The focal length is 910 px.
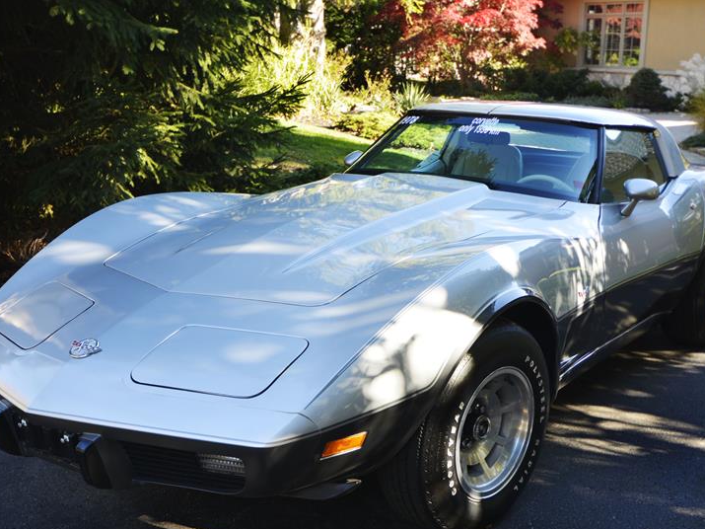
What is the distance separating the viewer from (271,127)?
25.8ft

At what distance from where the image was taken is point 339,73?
20.7 m

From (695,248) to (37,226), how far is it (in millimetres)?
5049

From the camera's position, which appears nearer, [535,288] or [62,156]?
[535,288]

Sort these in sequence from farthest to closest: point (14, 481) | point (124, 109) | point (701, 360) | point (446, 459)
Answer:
point (124, 109) → point (701, 360) → point (14, 481) → point (446, 459)

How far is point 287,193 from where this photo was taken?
4700 mm

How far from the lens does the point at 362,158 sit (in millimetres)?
5199

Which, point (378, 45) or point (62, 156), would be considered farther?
point (378, 45)

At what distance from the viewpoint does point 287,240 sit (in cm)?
377

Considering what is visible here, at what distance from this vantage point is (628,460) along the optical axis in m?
4.15

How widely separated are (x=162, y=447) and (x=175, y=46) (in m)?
4.76

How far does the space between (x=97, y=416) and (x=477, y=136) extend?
2.76 m

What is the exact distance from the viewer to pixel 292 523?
3.55 m

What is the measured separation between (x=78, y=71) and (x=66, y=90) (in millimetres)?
381

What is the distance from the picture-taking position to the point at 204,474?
9.15 feet

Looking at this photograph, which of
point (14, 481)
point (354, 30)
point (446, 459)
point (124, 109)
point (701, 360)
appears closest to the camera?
point (446, 459)

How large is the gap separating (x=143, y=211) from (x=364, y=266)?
4.55 feet

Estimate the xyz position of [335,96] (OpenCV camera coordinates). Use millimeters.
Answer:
(-316, -3192, 17322)

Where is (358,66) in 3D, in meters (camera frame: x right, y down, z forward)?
(0.16, -5.31, 24.51)

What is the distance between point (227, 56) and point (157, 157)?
1036 millimetres

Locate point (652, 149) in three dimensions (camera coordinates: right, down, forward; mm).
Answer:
(1763, -675, 5315)

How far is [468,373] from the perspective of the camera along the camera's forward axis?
3210 mm

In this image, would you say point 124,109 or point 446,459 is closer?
point 446,459
